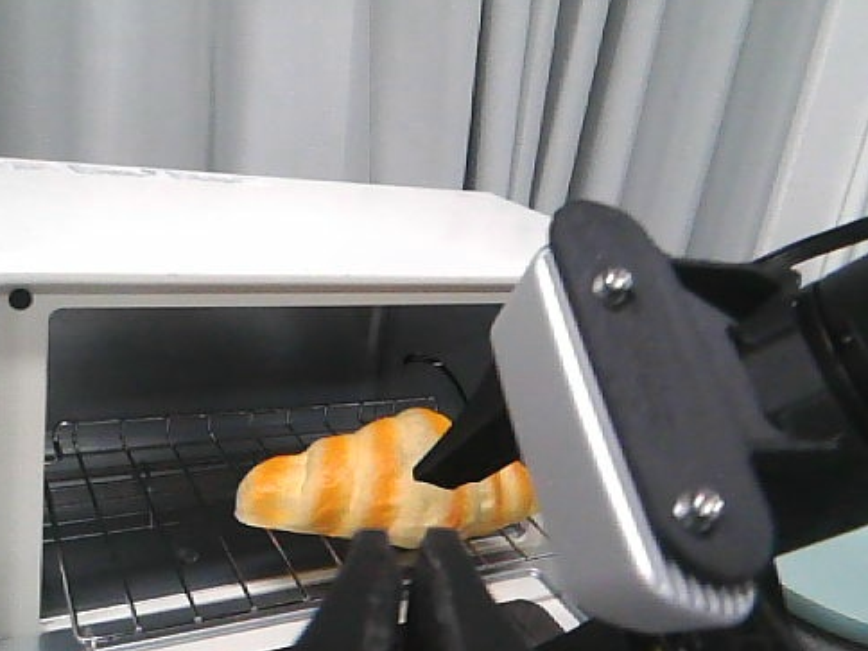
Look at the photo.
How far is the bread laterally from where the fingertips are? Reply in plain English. The left/right displacement of the bread relative to the tool tip is 2.3 centimeters left.
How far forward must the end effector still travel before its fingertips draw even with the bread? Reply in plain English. Moving straight along its axis, the tool tip reaches the level of the bread after 25.4 centimeters.
